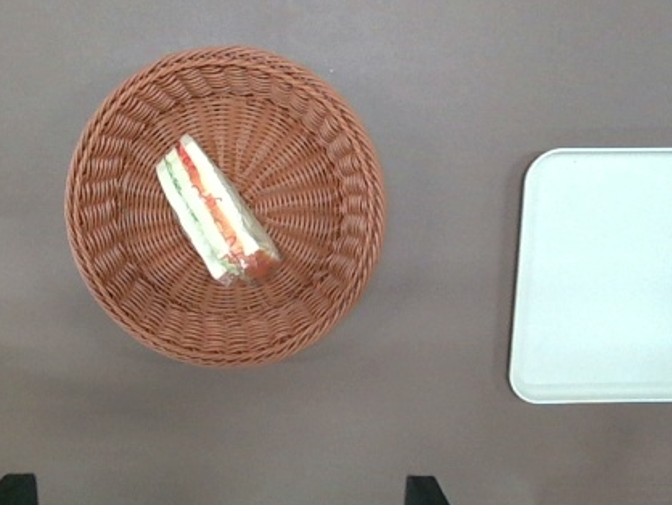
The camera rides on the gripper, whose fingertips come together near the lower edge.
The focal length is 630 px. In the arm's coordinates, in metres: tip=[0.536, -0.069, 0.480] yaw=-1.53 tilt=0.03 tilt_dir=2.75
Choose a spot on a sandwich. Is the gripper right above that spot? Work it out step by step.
Sandwich: at (233, 245)
Going straight down, the gripper lands at: (261, 262)
Gap right in the picture ≈ -0.022 m
Gap up in the picture ≈ 0.016 m
Picture right, in the arm's axes = (cos(yaw), sin(yaw)) = (cos(-1.53), sin(-1.53)) = (0.041, -0.999)
Picture up, in the arm's axes = (-sin(yaw), cos(yaw)) = (0.999, 0.041)
Move = gap right × picture right + gap up × picture up = -0.022 × (0.041, -0.999) + 0.016 × (0.999, 0.041) = (0.015, 0.023) m
New position = tip + move = (0.536, -0.069) + (0.015, 0.023) = (0.551, -0.046) m
Distance to move = √(0.015² + 0.023²) = 0.027 m
Lined up (within 0.02 m)? 0.027 ≥ 0.02, so no
